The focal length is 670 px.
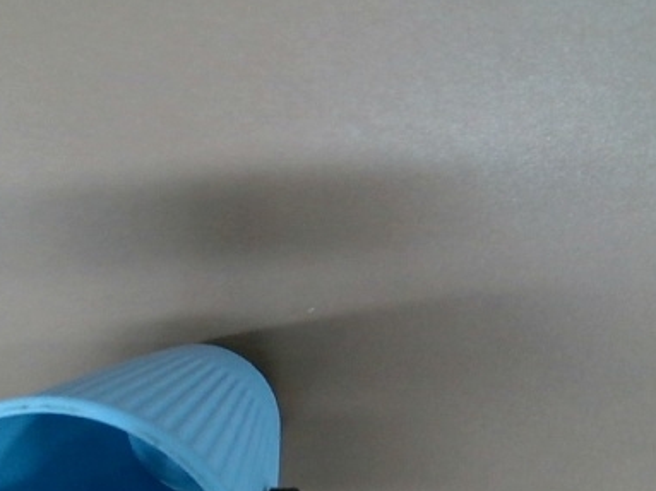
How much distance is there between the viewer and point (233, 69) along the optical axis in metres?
0.225

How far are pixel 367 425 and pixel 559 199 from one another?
0.102 metres

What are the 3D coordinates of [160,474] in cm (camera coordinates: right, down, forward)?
(-6.0, 8.2, 23.1)

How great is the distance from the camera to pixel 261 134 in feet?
0.744

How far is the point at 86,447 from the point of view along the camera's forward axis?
20.5 cm

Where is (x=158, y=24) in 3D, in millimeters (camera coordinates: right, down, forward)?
(-57, -74, 226)

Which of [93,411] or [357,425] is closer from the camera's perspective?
[93,411]

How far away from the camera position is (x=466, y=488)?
0.767 feet

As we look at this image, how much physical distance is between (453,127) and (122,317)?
0.134 meters

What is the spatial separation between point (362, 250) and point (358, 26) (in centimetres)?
7.4

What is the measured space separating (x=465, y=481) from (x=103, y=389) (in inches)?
5.64

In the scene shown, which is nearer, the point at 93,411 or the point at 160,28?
the point at 93,411

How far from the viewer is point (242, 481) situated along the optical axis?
13.9cm

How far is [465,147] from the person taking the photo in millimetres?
221

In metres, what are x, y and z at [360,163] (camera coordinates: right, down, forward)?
(0.011, -0.027, 0.225)

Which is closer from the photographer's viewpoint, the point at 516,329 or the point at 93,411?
the point at 93,411

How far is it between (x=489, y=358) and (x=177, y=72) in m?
0.145

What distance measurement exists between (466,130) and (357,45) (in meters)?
0.045

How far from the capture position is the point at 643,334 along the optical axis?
0.222 metres

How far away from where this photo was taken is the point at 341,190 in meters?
0.226

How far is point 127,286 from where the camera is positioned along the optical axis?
0.237m
